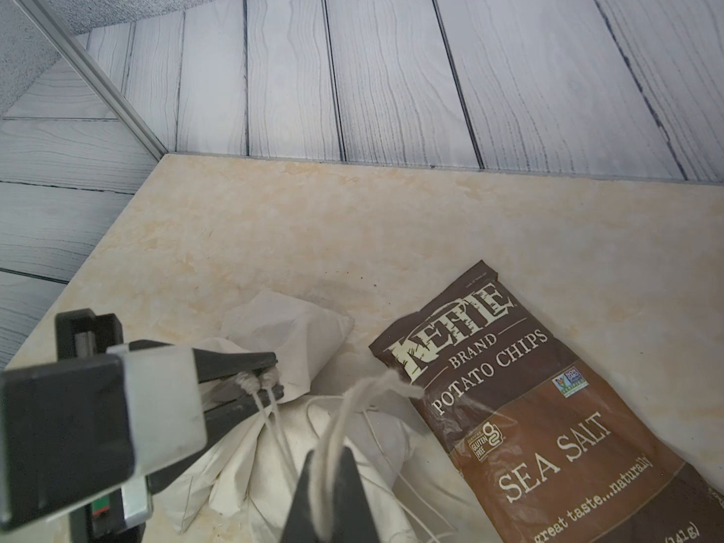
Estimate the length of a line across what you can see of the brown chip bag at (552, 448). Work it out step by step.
Real size: about 14.7 cm
Edge pixels: (488, 515), (611, 388)
Size in the image = sqrt((611 - 488)^2 + (515 - 388)^2) = 177 px
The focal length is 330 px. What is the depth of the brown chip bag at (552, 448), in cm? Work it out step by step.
Distance = focal length * real size / size in the image = 330 * 14.7 / 177 = 27.4 cm
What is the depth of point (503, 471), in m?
0.283
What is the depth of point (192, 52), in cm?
55.0
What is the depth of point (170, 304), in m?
0.527
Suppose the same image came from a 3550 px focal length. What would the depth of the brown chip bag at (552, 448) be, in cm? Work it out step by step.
Distance = focal length * real size / size in the image = 3550 * 14.7 / 177 = 294.8 cm
